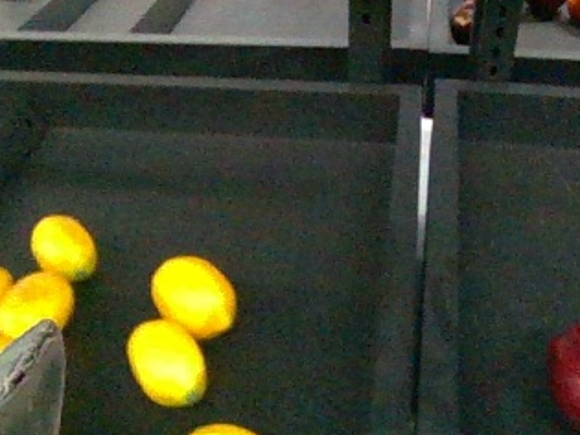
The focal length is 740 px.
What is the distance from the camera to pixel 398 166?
0.757 meters

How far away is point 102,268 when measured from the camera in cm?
75.2

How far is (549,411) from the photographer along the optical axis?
56.6 centimetres

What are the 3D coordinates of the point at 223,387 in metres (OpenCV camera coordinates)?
(-0.055, 0.142, 0.622)

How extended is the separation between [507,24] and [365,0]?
0.547ft

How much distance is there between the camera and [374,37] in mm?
862

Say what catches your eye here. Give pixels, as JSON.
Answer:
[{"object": "higher shelf", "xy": [286, 6]}]

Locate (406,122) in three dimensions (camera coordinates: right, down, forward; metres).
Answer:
(0.132, -0.108, 0.826)

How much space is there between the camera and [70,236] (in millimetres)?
724

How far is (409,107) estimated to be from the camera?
2.786 feet

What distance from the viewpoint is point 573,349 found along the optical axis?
553mm

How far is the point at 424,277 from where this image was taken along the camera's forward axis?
609 mm
